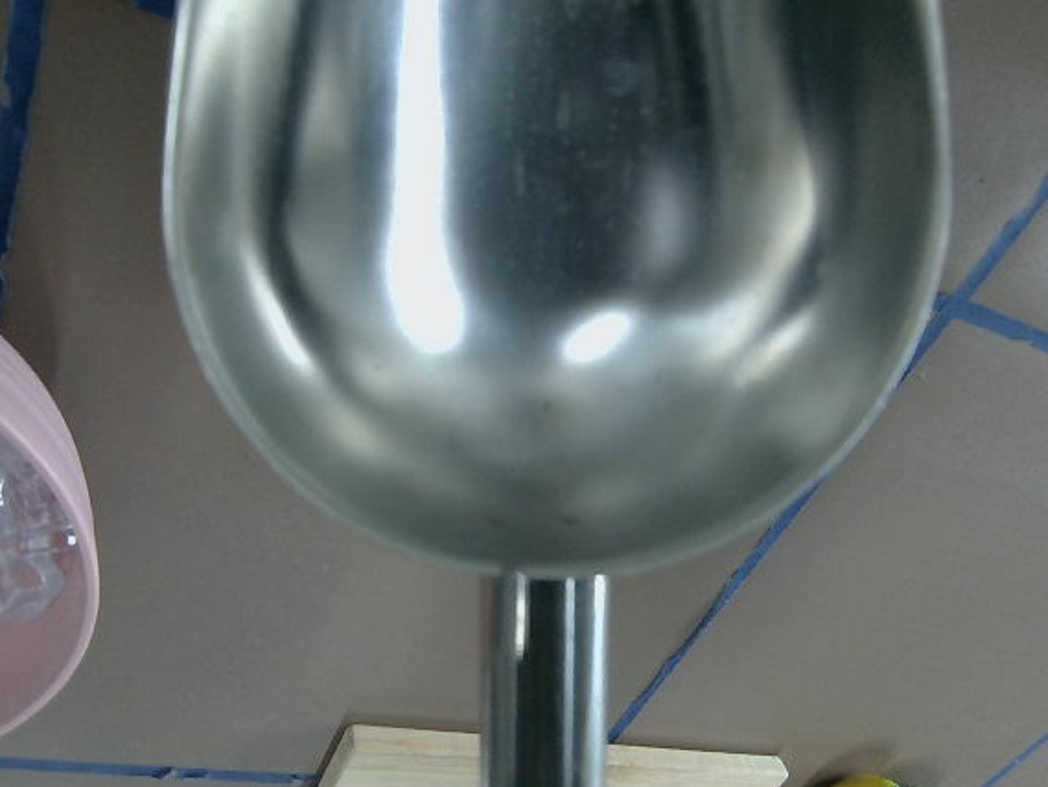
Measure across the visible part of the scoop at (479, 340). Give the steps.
Actual size ~ 11.7 cm
Edge pixels: (192, 340), (916, 340)
Size in pixels = 916 - 192 = 724 px
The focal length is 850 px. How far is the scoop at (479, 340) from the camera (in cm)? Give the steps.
Depth = focal length * actual size / size in pixels = 850 * 11.7 / 724 = 13.7 cm
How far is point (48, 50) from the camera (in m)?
0.263
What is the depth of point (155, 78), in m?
0.274
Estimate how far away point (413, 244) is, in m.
0.135
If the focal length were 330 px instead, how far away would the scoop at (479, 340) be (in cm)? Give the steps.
Depth = focal length * actual size / size in pixels = 330 * 11.7 / 724 = 5.3 cm
